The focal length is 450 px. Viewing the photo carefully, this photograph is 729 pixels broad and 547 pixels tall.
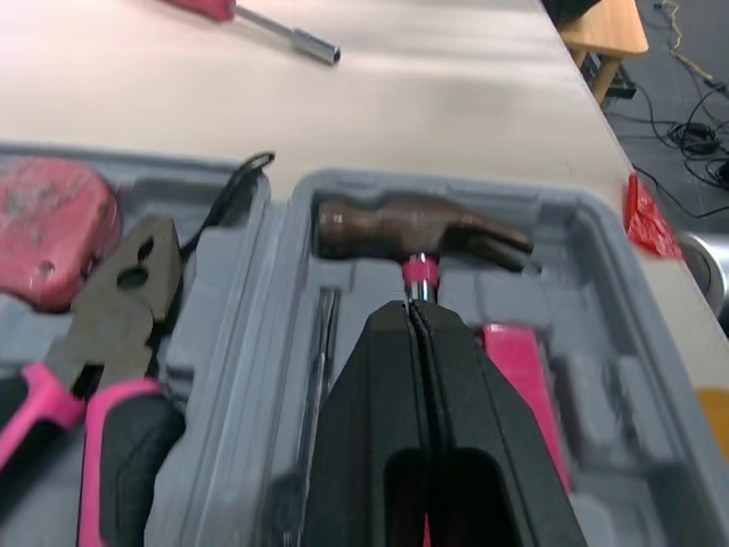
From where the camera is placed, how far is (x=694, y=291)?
185 mm

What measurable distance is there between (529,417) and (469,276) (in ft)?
0.324

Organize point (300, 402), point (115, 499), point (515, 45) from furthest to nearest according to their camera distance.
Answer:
1. point (515, 45)
2. point (300, 402)
3. point (115, 499)

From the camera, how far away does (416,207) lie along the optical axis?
0.169 m

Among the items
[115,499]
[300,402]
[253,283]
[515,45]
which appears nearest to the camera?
[115,499]

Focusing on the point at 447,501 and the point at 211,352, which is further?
the point at 211,352

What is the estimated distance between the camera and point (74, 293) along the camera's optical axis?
0.466 ft

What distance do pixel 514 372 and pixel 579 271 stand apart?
6.5cm

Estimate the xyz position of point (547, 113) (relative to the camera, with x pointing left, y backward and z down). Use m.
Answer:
(-0.100, -0.255, -0.092)

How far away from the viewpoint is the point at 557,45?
313mm

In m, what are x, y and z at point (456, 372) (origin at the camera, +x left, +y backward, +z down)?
(-0.013, -0.069, 0.015)

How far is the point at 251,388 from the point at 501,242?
9.9 centimetres

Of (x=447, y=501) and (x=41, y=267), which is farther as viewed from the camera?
(x=41, y=267)

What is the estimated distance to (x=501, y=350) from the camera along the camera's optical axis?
0.438 ft

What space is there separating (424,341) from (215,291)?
0.090 meters

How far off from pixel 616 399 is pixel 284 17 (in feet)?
0.972

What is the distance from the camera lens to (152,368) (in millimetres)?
125

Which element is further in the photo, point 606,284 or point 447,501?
point 606,284

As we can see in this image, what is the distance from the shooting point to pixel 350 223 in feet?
0.537

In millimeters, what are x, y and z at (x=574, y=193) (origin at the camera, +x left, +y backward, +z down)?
(-81, -178, -33)

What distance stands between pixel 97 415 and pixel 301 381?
0.052 m

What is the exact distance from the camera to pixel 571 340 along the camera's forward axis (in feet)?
0.496

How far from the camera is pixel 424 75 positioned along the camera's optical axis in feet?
0.868
